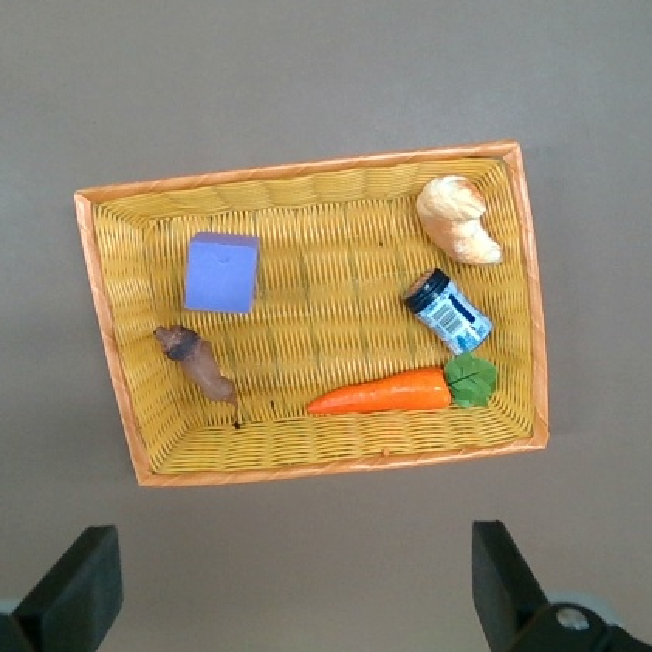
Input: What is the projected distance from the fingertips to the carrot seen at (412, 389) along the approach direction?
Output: 41.4 centimetres
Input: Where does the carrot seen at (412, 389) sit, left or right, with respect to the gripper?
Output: right
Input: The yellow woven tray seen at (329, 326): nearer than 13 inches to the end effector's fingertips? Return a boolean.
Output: false
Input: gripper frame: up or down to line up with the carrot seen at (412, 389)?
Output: down
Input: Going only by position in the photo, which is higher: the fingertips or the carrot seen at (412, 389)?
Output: the carrot seen at (412, 389)
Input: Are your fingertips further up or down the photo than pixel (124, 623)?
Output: up
